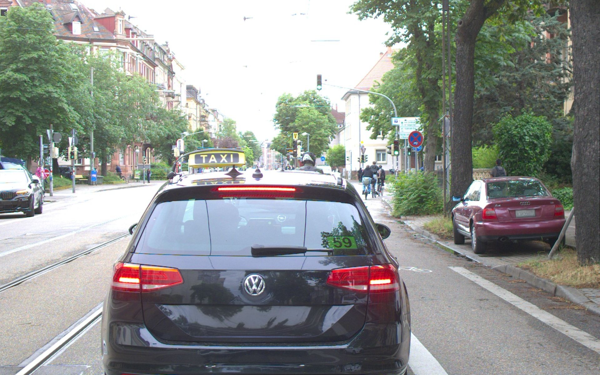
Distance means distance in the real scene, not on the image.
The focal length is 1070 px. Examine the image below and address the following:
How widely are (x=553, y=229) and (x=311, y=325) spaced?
14508 mm

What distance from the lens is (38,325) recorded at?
10246 mm

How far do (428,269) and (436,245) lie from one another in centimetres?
551

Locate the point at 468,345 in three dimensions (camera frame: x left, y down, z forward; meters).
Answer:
(-1.52, 1.43, 9.56)

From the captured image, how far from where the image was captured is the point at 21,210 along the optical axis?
35810 millimetres

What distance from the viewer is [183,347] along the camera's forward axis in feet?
18.0

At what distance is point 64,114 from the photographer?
77.8 m

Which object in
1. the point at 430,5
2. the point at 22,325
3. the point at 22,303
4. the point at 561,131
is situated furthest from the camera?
the point at 561,131

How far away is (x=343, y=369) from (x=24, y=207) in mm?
31774

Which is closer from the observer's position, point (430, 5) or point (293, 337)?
point (293, 337)

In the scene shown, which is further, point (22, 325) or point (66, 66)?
point (66, 66)

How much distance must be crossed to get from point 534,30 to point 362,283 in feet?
105

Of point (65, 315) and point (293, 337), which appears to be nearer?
point (293, 337)

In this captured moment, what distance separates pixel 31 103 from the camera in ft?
251

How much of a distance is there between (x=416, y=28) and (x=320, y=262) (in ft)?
93.0

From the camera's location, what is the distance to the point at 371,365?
5.58 m

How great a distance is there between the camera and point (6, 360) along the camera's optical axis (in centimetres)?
850

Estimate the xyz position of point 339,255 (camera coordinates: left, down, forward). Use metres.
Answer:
(-0.22, 0.37, 5.58)

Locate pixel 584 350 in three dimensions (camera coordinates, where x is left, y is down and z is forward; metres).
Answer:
(-2.54, 1.47, 9.49)

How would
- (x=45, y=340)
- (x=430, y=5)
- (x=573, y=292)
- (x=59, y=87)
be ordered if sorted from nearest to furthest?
(x=45, y=340) < (x=573, y=292) < (x=430, y=5) < (x=59, y=87)

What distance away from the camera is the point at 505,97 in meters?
39.7

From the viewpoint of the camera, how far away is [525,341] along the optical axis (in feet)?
32.6

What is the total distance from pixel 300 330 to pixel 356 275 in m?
0.40
